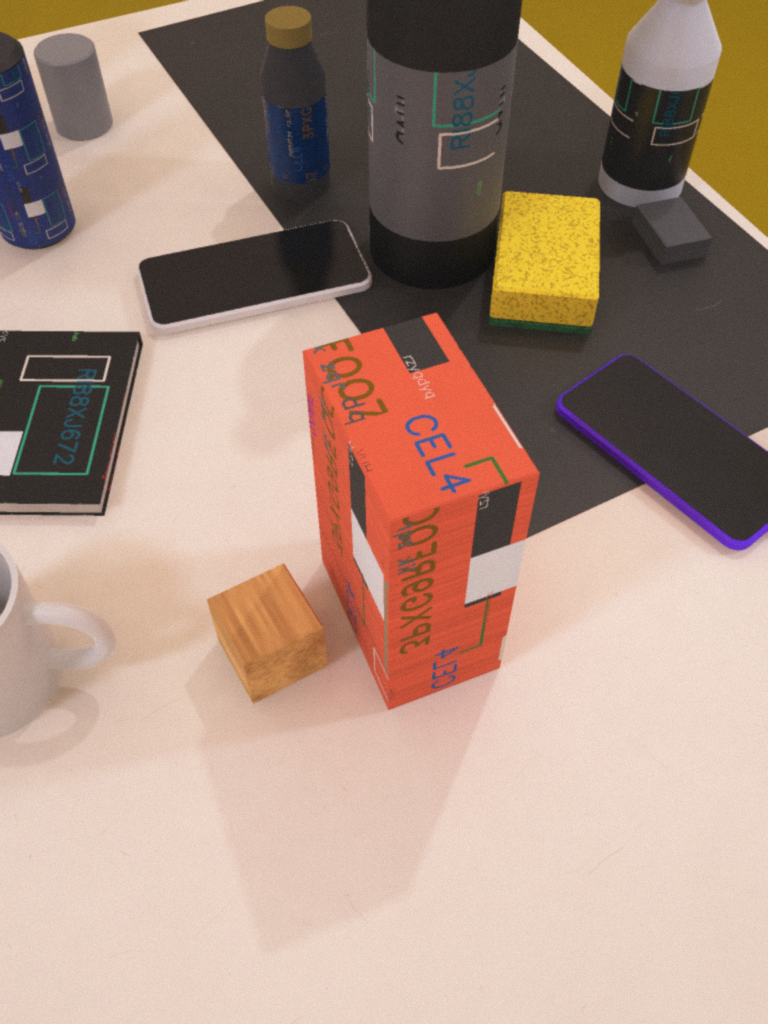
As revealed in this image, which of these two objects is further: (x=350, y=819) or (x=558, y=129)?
(x=558, y=129)

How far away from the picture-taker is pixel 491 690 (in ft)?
1.611

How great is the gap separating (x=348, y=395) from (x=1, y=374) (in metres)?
0.311

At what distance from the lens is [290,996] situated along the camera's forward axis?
0.408 meters

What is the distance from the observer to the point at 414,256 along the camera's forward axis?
0.647 m

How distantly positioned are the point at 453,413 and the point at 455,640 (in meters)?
0.119

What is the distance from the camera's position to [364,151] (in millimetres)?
761

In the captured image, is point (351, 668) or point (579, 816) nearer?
point (579, 816)

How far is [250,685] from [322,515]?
90 mm

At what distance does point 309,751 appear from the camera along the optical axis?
1.549 feet

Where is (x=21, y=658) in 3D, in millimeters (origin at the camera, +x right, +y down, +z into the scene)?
(-167, 67, 450)

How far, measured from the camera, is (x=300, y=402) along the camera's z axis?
0.606 meters

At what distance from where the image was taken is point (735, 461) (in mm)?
567

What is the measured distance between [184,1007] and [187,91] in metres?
0.692

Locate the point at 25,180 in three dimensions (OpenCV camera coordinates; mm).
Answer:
(-237, -219, 646)

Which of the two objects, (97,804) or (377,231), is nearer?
(97,804)

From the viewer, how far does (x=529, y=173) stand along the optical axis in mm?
744
